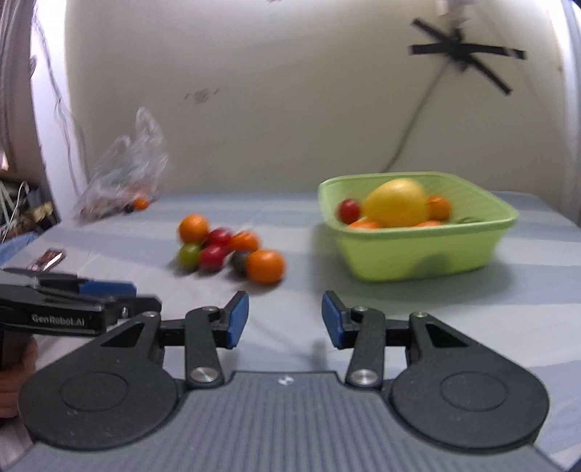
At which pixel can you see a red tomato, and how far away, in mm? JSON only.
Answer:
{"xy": [349, 210], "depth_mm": 297}

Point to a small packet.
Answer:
(47,258)

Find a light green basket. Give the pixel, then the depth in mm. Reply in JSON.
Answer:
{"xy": [483, 236], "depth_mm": 163}

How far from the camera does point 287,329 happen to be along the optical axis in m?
0.177

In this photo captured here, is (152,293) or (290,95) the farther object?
(290,95)

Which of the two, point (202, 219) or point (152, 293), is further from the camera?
point (202, 219)

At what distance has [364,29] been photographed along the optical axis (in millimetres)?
342

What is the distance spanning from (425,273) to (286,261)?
0.129 metres

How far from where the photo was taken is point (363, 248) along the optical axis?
18.2cm

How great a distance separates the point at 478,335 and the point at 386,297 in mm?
77

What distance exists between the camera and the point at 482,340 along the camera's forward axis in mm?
129

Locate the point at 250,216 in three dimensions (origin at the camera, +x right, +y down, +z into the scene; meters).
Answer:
(-0.048, -0.025, 0.390)

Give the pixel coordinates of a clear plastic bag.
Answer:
[124,171]

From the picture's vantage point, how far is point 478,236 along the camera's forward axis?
0.164 metres

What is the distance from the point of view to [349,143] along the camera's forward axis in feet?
1.462

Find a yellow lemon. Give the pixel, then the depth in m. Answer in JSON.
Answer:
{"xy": [396, 203], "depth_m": 0.220}

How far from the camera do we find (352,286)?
8.26 inches

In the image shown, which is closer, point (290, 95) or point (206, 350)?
point (206, 350)

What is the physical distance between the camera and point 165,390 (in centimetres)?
4.8

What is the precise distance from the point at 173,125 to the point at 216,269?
0.442 m

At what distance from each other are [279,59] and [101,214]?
0.493m

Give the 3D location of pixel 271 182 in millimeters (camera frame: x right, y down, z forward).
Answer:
(-26, -102, 529)
